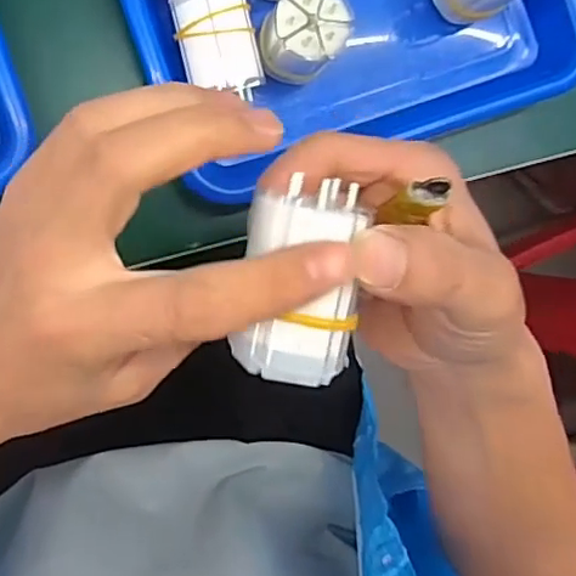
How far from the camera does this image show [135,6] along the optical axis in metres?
0.33

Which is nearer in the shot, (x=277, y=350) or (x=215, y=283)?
(x=215, y=283)

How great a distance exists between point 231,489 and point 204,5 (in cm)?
30.9

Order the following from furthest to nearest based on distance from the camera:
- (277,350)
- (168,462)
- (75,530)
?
(168,462)
(75,530)
(277,350)

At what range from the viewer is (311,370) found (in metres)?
0.22

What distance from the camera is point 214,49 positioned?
0.33 m

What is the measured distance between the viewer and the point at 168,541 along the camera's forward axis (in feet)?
1.30

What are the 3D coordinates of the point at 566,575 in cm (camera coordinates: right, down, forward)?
(13.5, 13.8, 37.0)

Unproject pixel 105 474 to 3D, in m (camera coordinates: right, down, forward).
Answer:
(-0.121, 0.119, 0.452)

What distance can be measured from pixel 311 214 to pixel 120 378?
0.09 m

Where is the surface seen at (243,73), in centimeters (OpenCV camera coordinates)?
(-2.3, -11.0, 33.4)

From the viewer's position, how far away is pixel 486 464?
0.33 m

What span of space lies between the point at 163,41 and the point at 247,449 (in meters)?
0.30

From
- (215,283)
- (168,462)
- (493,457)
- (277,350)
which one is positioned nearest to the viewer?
(215,283)

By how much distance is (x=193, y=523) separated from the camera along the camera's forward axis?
418 millimetres

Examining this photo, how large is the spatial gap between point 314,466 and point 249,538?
111mm

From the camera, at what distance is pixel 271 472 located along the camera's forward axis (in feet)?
1.64

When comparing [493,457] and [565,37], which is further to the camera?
[565,37]

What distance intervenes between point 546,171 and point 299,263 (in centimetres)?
130.3

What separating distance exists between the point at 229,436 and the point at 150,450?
0.189ft

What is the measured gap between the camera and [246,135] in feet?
0.64

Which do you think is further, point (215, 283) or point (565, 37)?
point (565, 37)

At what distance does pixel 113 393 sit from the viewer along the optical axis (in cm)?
23.5
